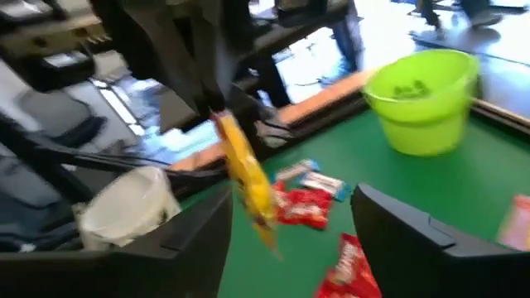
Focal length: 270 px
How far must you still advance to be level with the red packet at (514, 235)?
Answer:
Around 0.14 meters
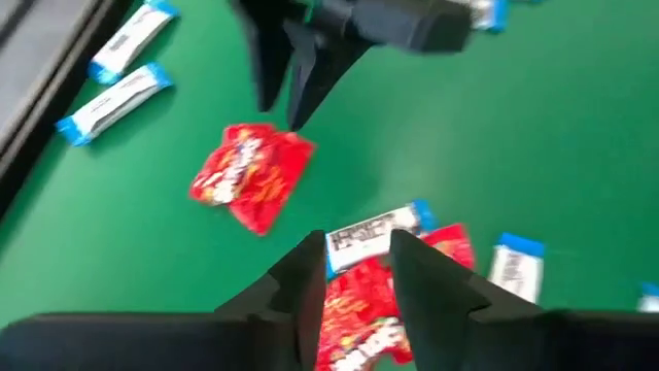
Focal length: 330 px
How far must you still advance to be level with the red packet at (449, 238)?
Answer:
Around 0.12 meters
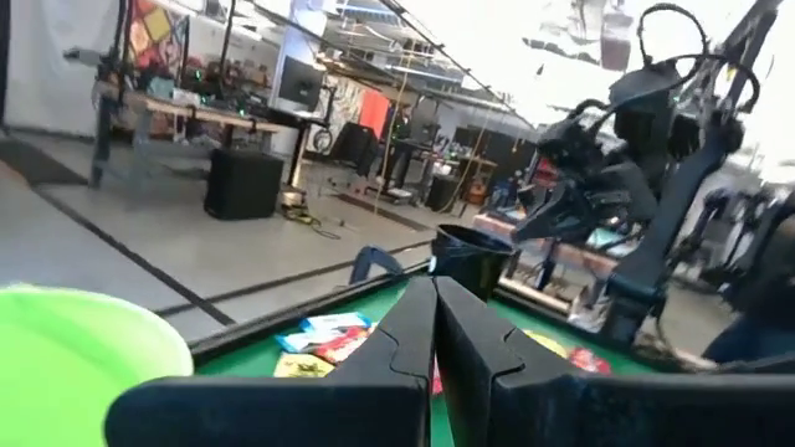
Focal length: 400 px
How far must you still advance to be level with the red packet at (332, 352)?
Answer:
Around 0.26 meters
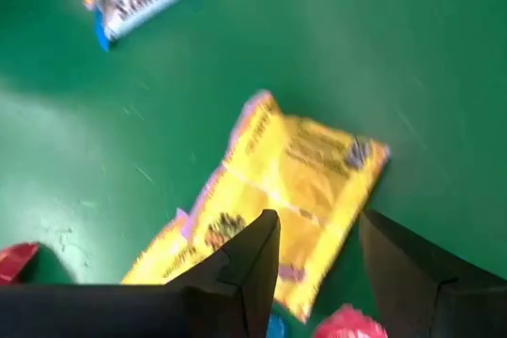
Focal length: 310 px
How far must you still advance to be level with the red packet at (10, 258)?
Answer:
Around 0.06 meters
